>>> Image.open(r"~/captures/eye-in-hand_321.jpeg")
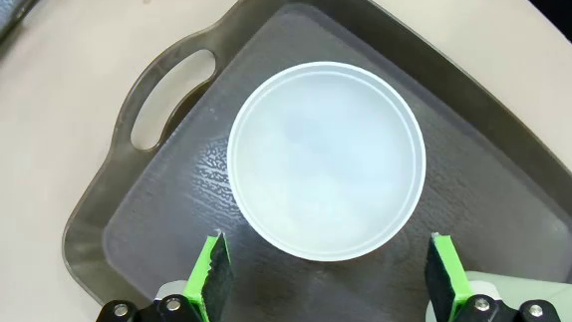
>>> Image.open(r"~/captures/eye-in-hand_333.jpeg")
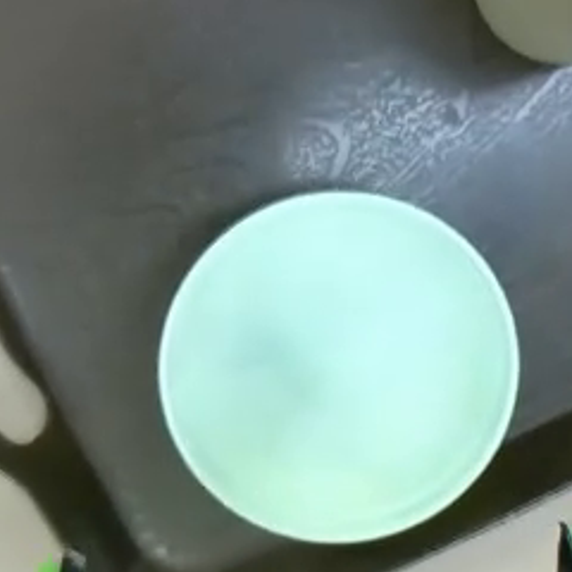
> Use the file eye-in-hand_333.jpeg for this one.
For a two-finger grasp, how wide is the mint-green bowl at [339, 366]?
Around 115 millimetres across.
